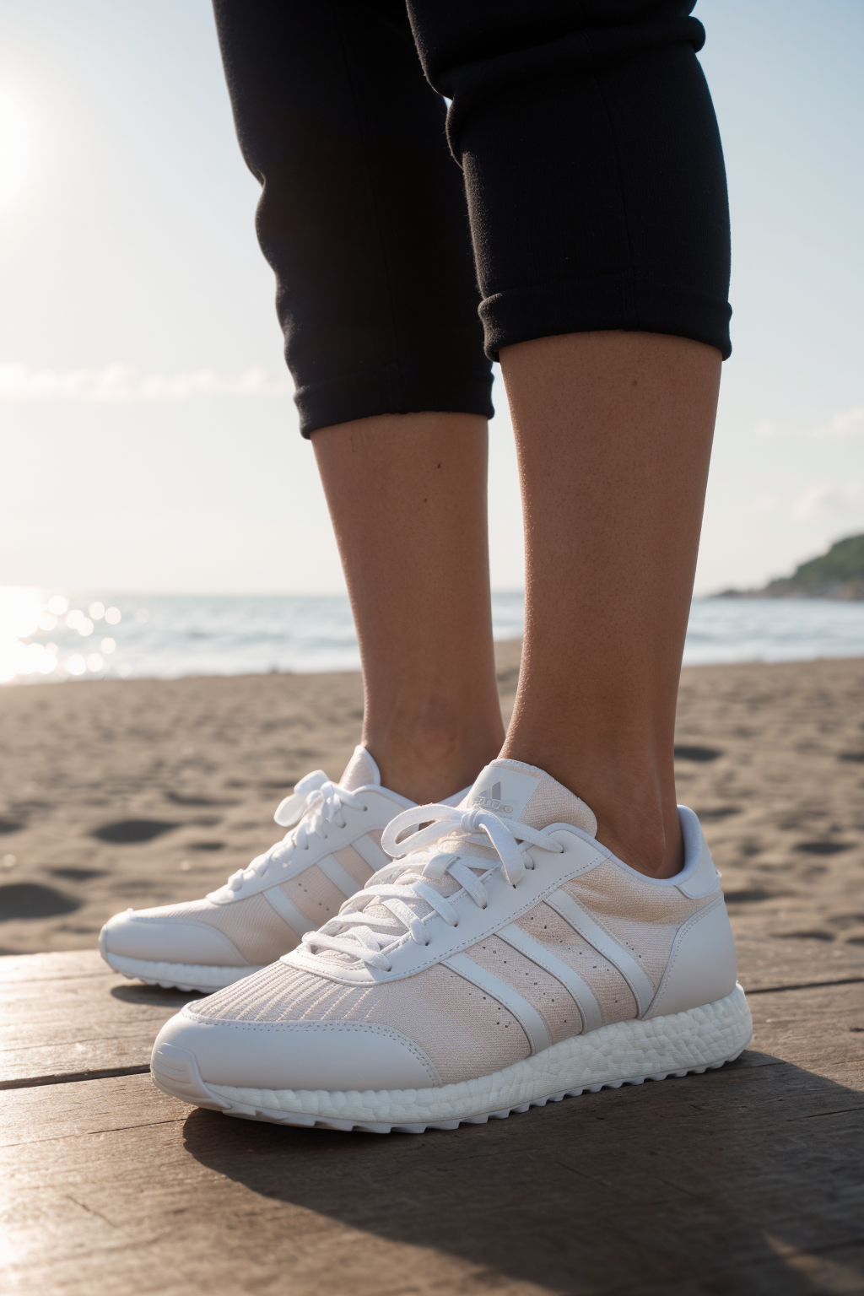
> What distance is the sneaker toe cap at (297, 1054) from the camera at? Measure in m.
0.602
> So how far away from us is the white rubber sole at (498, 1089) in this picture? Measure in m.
0.623
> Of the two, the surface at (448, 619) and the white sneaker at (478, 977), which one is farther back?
surface at (448, 619)
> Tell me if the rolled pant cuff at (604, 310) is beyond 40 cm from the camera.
Yes
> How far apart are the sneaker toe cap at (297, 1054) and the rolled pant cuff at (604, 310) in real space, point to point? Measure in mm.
339
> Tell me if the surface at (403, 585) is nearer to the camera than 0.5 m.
No
